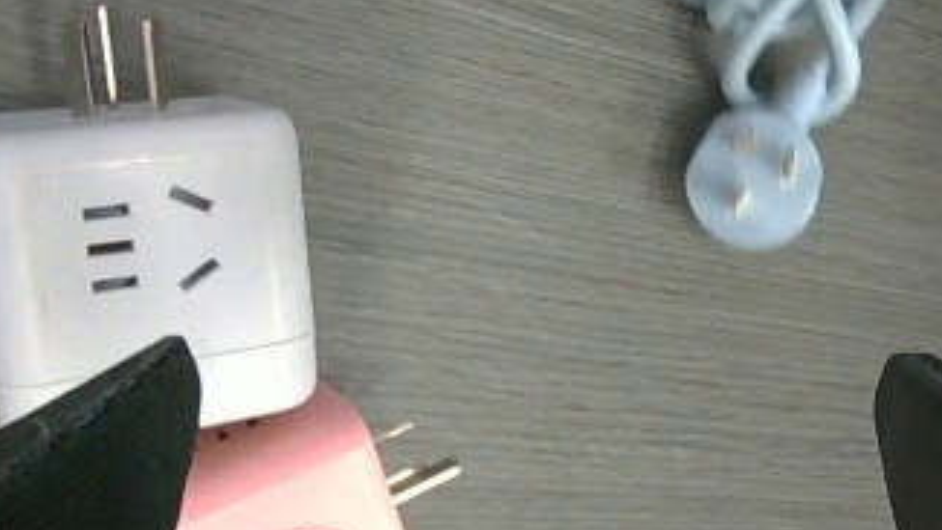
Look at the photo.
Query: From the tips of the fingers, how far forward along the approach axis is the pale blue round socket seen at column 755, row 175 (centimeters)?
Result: About 12.1cm along the axis.
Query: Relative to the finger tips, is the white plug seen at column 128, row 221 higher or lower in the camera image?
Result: The white plug seen at column 128, row 221 is higher in the camera image.
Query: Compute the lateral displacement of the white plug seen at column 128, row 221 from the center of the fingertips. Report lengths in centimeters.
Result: Close to 7.2cm to the left.
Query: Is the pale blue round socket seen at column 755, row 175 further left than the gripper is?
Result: no
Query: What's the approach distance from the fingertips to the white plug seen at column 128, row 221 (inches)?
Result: 1.7in along the approach axis.
